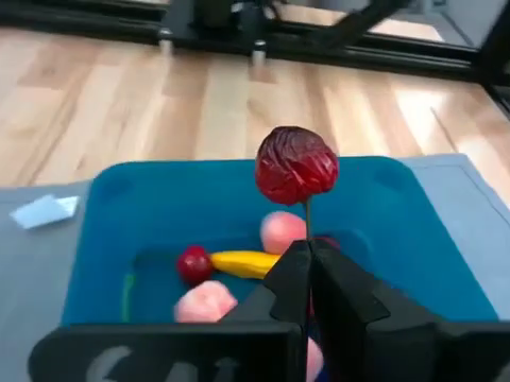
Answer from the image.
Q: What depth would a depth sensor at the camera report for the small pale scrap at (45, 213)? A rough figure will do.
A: Approximately 9 inches.
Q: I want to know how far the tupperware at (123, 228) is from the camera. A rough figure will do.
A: Approximately 8 inches.
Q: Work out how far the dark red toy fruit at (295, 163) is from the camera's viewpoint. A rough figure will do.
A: Approximately 4 inches.
